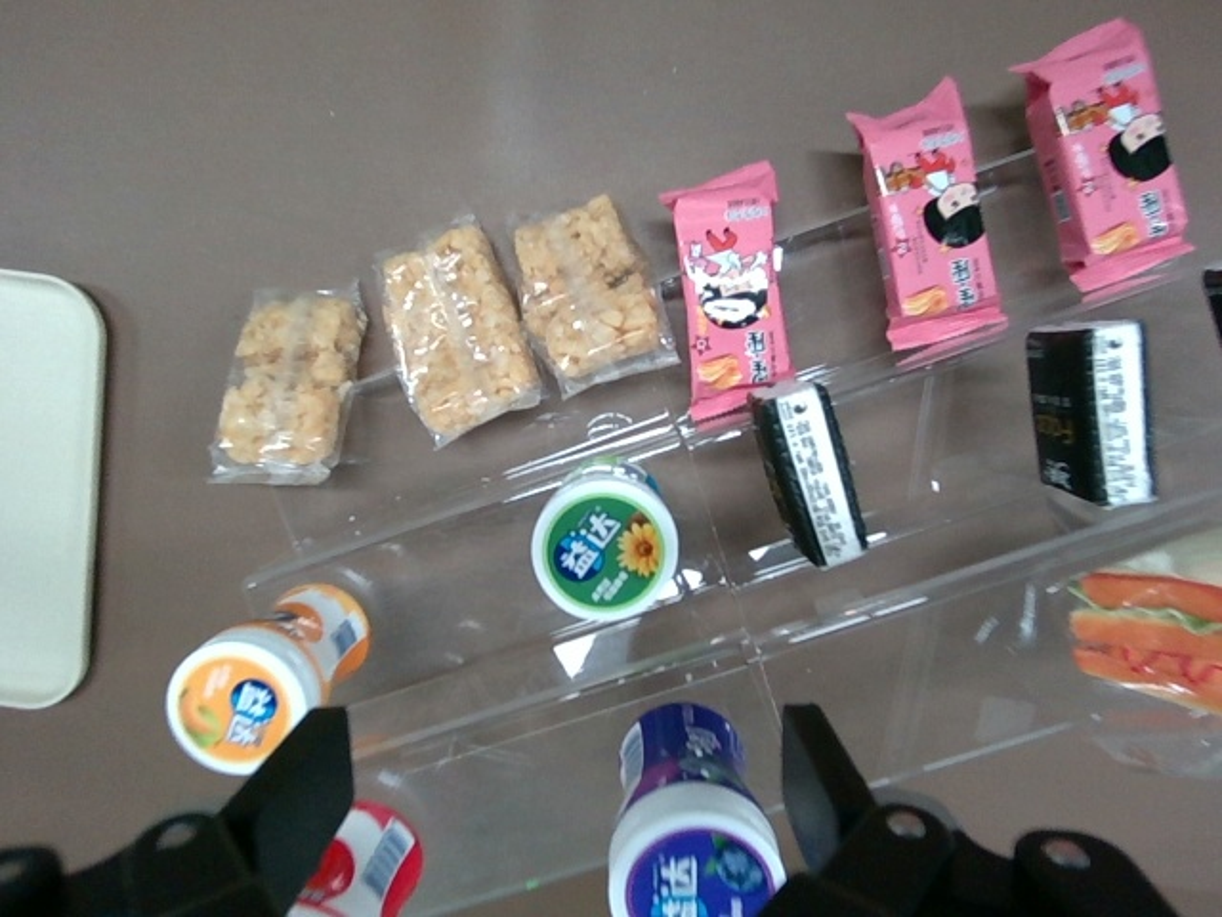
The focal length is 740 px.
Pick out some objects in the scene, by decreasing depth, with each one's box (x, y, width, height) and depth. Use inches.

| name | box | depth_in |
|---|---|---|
| clear plastic display rack | [244, 153, 978, 762] | 18.0 |
| white plastic tray | [0, 269, 105, 440] | 17.2 |
| pink snack package | [661, 162, 131, 260] | 14.2 |
| pink snack package | [848, 76, 158, 276] | 14.0 |
| pink snack package | [1012, 19, 179, 273] | 13.9 |
| black snack package | [750, 382, 117, 185] | 11.7 |
| black snack package | [1027, 321, 128, 185] | 11.6 |
| packaged sandwich | [1069, 529, 153, 184] | 10.3 |

